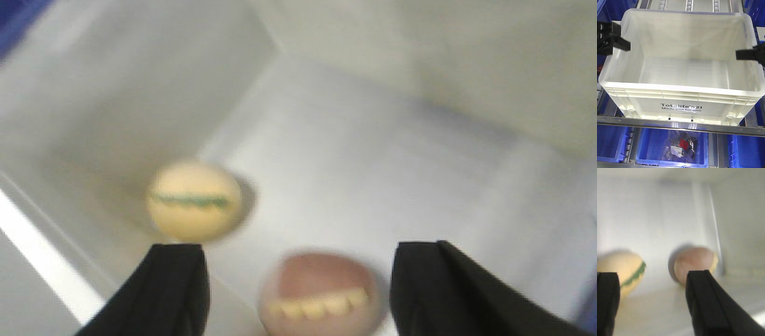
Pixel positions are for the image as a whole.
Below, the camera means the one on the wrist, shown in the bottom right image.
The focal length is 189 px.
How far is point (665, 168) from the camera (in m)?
0.38
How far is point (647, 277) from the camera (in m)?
0.40
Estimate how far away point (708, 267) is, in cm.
39.1
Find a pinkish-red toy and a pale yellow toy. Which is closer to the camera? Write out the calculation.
Pinkish-red toy: at (693, 264), depth ≈ 38.4 cm
Pale yellow toy: at (622, 271), depth ≈ 31.5 cm
Depths: 31.5 < 38.4
Closer to the camera: pale yellow toy
